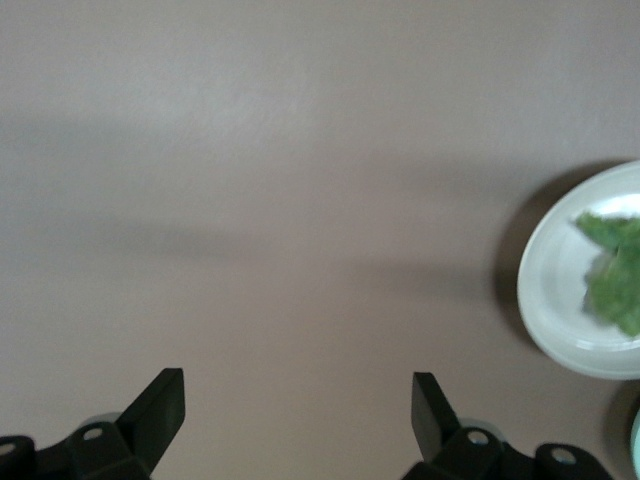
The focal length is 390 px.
### Gripper needs to face the lettuce. What's the shift across and up/down?
Options: 27 centimeters right and 2 centimeters up | 27 centimeters right and 2 centimeters down | 27 centimeters left and 2 centimeters up | 27 centimeters left and 2 centimeters down
27 centimeters right and 2 centimeters up

### How far sideways must you move the gripper to be aligned with the beige plate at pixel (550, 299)?
Options: 22 centimeters right | 22 centimeters left
22 centimeters right

### how far ahead along the gripper direction is the beige plate
Options: 19 centimeters | 39 centimeters
19 centimeters

### How far in front of the tool tip does the lettuce sit along the tool axis, ignoring sideways offset?
Options: 12 centimeters | 5 centimeters | 8 centimeters | 18 centimeters
18 centimeters

